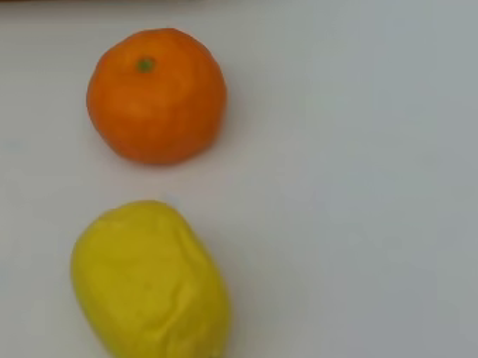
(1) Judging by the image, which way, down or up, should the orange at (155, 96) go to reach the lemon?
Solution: down
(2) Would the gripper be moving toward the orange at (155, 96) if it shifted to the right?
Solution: no
